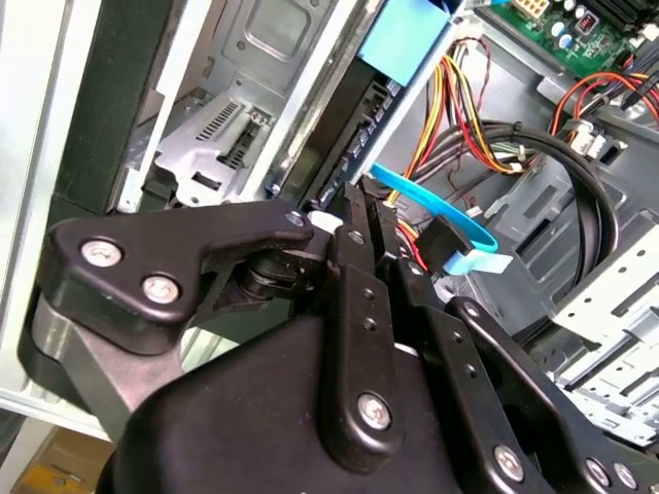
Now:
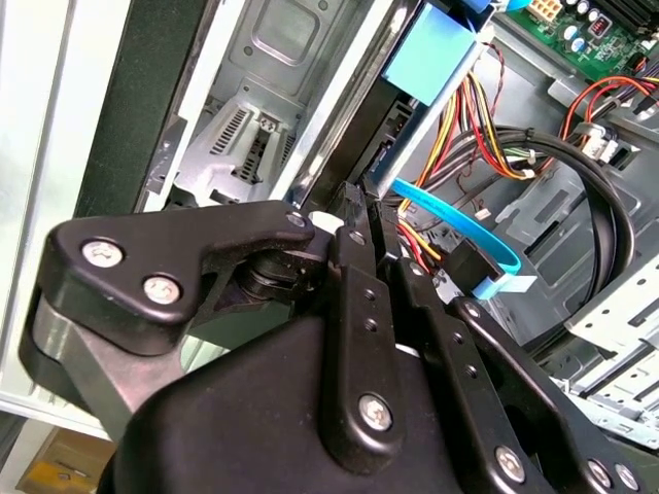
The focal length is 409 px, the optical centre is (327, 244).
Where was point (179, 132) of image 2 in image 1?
[157, 108]
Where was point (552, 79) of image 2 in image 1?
[541, 77]
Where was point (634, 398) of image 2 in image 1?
[621, 393]
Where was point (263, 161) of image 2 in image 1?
[250, 150]
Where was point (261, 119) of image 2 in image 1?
[252, 113]
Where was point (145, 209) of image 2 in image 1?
[126, 187]
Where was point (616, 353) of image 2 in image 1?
[600, 345]
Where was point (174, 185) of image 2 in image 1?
[155, 164]
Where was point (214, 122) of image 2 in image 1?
[203, 112]
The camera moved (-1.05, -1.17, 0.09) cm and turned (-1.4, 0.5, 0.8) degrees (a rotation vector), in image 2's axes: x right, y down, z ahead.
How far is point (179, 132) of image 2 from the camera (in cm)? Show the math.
In image 1: (157, 108)
Lens distortion: small
Corrected for the turn = (157, 108) rotated by (1.4, -0.5, -0.8) degrees = (149, 99)
Shift in y = 99 − 132 = -33 px
Pixels from centre = 99 − 244 = -145 px
Depth = (focal length × move down − pixels from centre × move ahead) / shift = (409 × (-1.17) − (-145) × 0.09) / (-33) = (-478.53 − (-13.05)) / (-33) = -465.48 / (-33) = 14.1 cm
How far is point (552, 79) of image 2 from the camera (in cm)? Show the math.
In image 1: (541, 77)
Lens distortion: small
Corrected for the turn = (541, 77) rotated by (1.4, -0.5, -0.8) degrees = (536, 63)
Shift in x = 536 − 552 = -16 px
Pixels from centre = 536 − 327 = 209 px
Depth = (focal length × move right − pixels from centre × move ahead) / shift = (409 × (-1.05) − 209 × 0.09) / (-16) = (-429.45 − 18.81) / (-16) = -448.26 / (-16) = 28.0 cm
